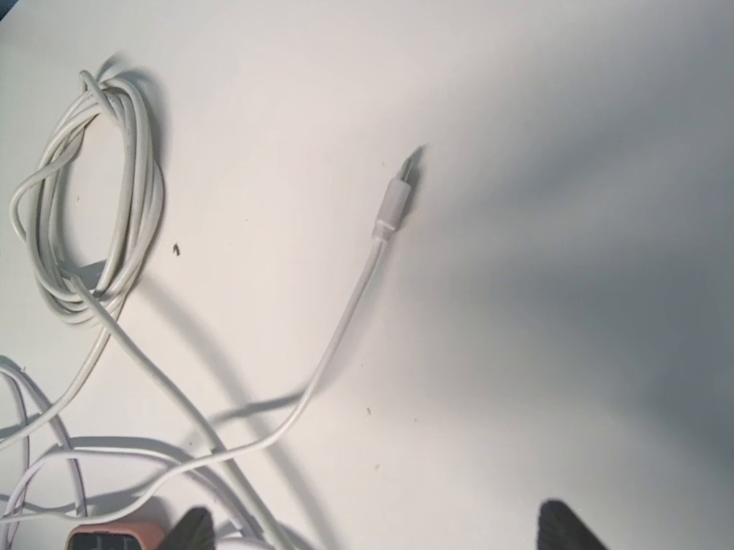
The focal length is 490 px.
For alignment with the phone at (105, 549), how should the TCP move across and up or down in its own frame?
11.5 centimetres left, 12.0 centimetres down.

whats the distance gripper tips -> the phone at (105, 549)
Roughly 18.1 centimetres.

